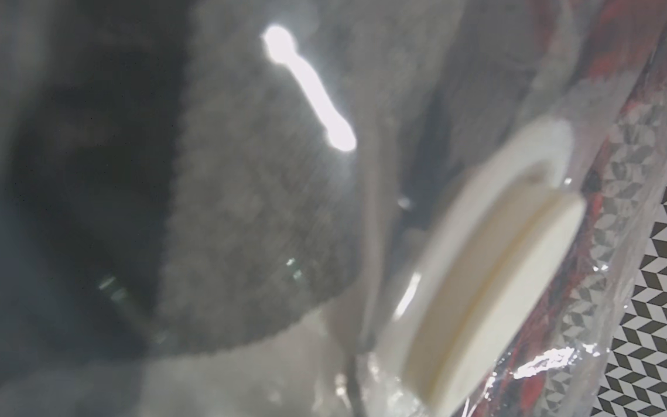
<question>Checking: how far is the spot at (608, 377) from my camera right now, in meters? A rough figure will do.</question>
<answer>About 0.72 meters</answer>
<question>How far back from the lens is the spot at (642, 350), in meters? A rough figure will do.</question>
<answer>About 0.67 meters</answer>
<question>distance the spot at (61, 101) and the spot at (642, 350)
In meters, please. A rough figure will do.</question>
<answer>About 0.85 meters</answer>
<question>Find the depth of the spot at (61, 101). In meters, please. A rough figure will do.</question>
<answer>About 0.04 meters</answer>
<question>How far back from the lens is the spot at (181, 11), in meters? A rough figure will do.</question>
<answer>About 0.05 meters</answer>
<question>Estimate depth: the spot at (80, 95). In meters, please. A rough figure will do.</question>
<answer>About 0.04 meters</answer>
